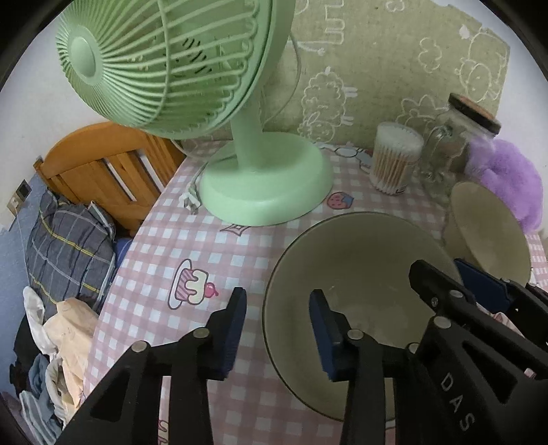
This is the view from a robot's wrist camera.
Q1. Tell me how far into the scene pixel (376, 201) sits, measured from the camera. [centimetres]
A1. 22.8

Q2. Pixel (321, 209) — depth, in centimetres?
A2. 22.8

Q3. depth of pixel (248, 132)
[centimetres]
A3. 20.5

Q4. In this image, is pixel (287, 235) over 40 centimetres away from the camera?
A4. no

